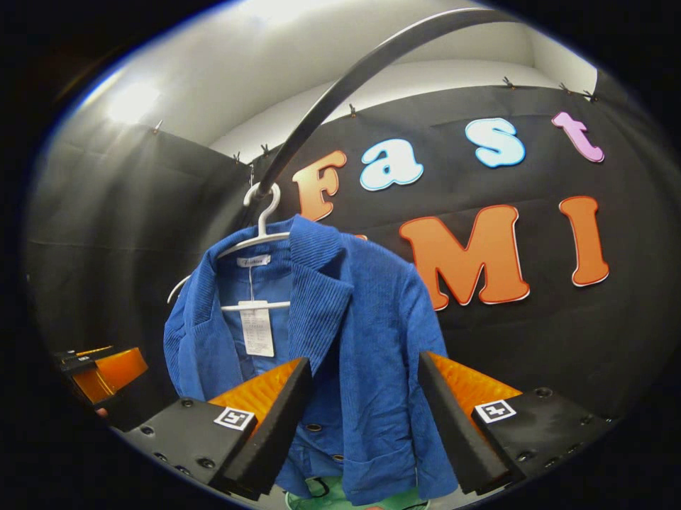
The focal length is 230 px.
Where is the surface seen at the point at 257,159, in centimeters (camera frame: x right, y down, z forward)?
(-51.8, -66.5, 122.5)

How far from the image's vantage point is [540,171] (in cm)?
47.9

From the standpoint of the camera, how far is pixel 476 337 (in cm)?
55.1

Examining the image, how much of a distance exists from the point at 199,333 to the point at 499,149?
97.2cm

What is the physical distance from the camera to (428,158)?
2.312 feet

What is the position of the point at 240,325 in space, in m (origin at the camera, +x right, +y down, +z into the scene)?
(-0.159, 0.124, 0.318)

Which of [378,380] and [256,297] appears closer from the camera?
[378,380]

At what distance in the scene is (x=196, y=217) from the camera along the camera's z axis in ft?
3.044

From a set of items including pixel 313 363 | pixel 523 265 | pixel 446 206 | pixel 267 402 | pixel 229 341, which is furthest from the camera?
pixel 446 206

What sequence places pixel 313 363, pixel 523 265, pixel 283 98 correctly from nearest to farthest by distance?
pixel 313 363
pixel 523 265
pixel 283 98

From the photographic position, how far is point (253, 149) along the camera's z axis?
4.518ft

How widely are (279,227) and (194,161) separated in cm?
106.4

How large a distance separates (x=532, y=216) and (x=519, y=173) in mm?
171

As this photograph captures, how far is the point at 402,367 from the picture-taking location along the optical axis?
0.827ft

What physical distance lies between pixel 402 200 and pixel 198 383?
2.559ft

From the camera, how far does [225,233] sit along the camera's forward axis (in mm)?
1021

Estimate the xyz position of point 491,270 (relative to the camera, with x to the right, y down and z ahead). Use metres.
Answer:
(0.438, 0.051, 0.553)

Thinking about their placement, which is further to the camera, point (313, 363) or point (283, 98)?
point (283, 98)

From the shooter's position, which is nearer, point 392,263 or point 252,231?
point 392,263

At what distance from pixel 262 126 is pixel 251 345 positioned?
2184 millimetres

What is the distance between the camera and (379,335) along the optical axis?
25.4 centimetres

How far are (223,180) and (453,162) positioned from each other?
1.110 m

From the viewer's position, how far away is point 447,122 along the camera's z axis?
67.3 centimetres
